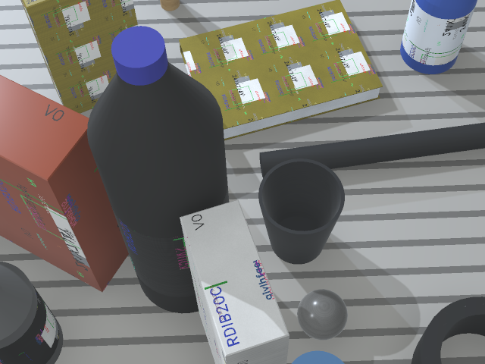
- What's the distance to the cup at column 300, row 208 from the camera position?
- Roughly 27.7 in.
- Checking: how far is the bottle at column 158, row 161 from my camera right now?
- I'd say 18.2 in.
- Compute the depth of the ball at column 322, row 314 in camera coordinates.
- Approximately 24.7 in.
